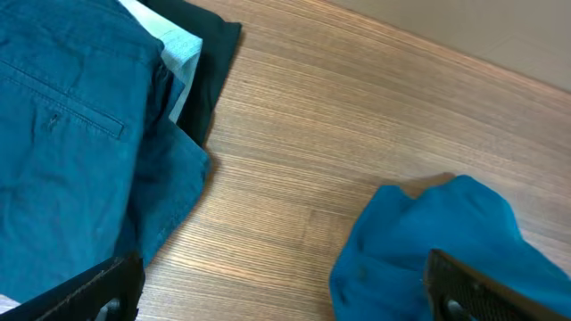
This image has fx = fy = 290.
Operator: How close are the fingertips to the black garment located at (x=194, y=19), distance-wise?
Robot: Around 347 millimetres to the black garment located at (x=194, y=19).
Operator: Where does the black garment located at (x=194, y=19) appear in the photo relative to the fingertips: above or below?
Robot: In the photo, the black garment located at (x=194, y=19) is above the fingertips.
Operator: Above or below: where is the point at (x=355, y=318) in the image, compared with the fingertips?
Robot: In the image, the point at (x=355, y=318) is below the fingertips.
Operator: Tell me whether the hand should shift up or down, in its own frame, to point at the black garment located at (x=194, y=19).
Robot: In gripper coordinates, pointing straight at the black garment located at (x=194, y=19) requires the gripper to move up.
